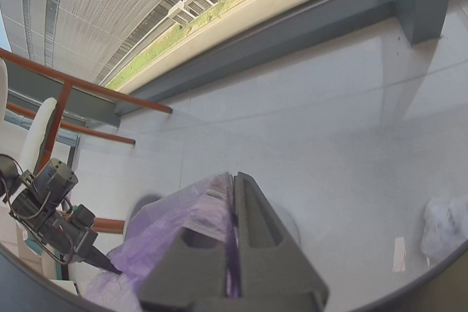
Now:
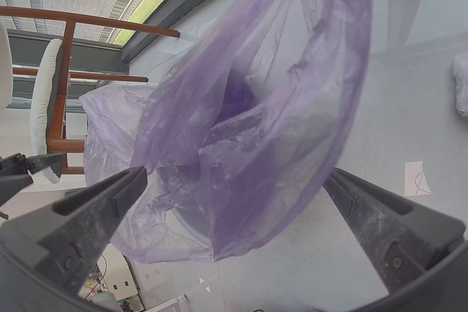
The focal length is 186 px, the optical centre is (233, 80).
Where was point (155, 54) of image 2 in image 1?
[147, 119]
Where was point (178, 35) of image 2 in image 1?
[170, 112]
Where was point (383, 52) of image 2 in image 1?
[360, 187]
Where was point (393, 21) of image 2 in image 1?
[375, 157]
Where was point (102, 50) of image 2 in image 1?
[97, 98]
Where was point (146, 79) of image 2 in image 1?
[134, 142]
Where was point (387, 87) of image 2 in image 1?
[358, 220]
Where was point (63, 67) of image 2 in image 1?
[54, 125]
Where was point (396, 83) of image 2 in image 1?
[368, 217]
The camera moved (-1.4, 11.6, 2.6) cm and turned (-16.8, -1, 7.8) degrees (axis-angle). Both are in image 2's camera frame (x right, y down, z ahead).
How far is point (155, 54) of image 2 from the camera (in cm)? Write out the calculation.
Match in image 1: (147, 119)
Lens distortion: too large to triangulate
Depth by eye ≈ 84.8 cm
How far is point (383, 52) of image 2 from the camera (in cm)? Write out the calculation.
Match in image 1: (360, 187)
Lens distortion: too large to triangulate
Depth by eye ≈ 25.5 cm
